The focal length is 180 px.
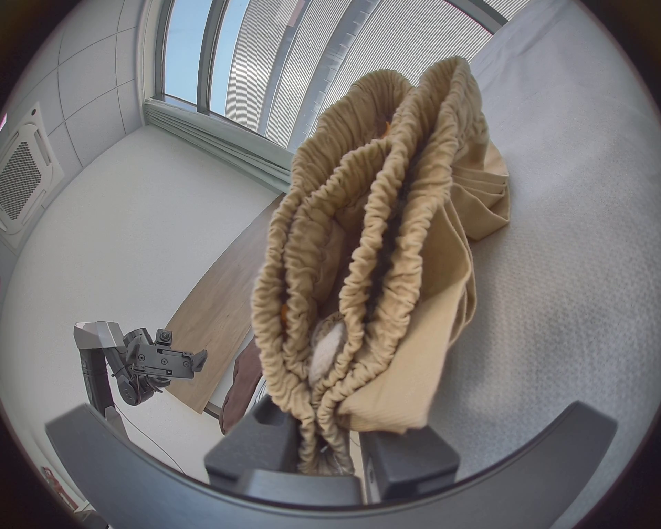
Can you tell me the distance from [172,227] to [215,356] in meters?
0.876

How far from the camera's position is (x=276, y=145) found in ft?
3.432

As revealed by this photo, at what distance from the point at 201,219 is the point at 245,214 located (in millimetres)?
313

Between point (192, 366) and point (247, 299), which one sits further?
point (247, 299)

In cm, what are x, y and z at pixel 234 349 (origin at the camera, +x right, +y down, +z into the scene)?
(-48.5, 42.9, 79.1)

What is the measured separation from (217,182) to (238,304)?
1016 mm

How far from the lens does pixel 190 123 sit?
101.2 cm

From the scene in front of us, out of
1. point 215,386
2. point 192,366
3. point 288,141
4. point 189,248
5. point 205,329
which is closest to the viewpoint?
point 192,366

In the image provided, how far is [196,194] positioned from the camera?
1103 mm

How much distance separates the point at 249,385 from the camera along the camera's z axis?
343mm

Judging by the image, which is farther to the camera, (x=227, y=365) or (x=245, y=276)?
(x=245, y=276)

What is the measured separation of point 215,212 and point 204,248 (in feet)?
0.991

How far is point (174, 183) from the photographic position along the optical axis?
1053 mm

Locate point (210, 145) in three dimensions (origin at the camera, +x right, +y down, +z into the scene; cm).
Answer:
(-99.3, -99.3, 114.9)

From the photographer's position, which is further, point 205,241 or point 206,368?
point 205,241

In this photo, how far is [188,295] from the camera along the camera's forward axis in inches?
32.05

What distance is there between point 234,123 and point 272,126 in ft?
1.271

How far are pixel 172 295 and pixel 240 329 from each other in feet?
1.470

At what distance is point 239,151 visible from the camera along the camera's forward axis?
1.118 metres

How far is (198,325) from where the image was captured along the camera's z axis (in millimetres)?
772

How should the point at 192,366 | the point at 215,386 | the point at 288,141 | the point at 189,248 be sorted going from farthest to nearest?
the point at 288,141, the point at 189,248, the point at 215,386, the point at 192,366

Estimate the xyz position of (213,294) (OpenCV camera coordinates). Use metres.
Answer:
(-0.639, 0.161, 0.869)

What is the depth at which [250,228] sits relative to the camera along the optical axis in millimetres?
1123
